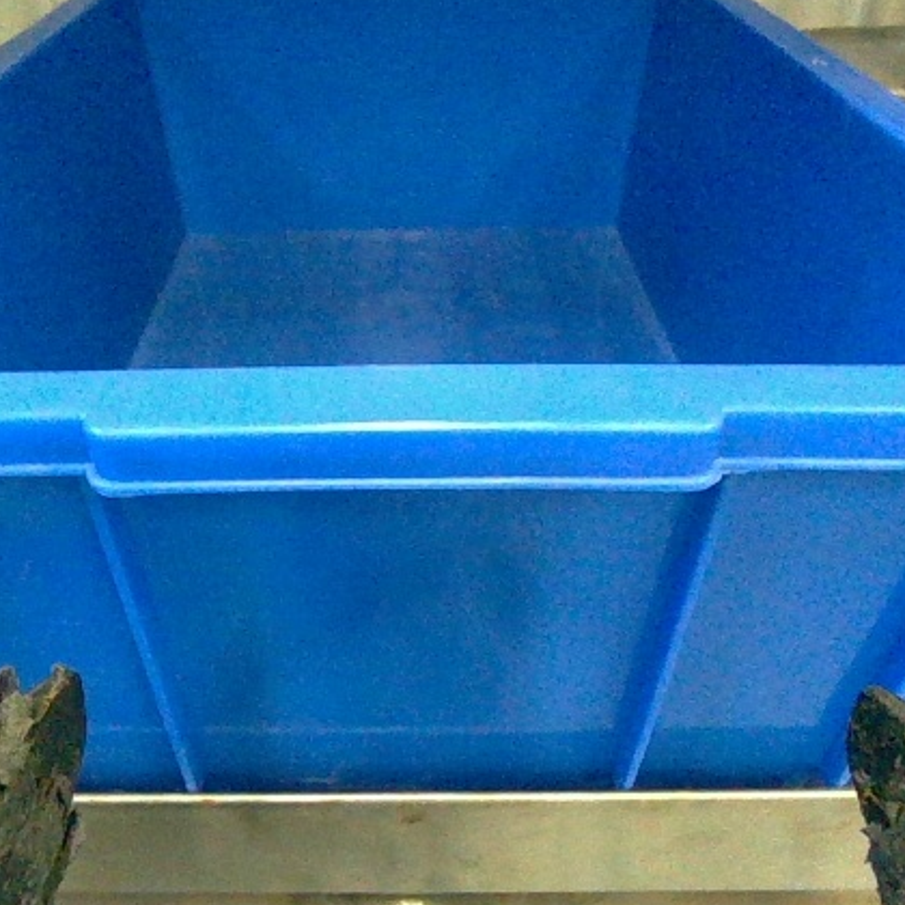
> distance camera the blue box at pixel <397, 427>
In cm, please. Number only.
15.3
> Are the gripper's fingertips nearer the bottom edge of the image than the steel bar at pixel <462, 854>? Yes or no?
No
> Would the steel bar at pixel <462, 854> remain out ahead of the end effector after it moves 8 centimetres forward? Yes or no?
Yes
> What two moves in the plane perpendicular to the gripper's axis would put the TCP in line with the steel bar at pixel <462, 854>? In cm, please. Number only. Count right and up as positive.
[+1.2, -15.6]
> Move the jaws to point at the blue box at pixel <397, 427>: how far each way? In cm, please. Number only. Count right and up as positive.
[-0.8, +0.6]
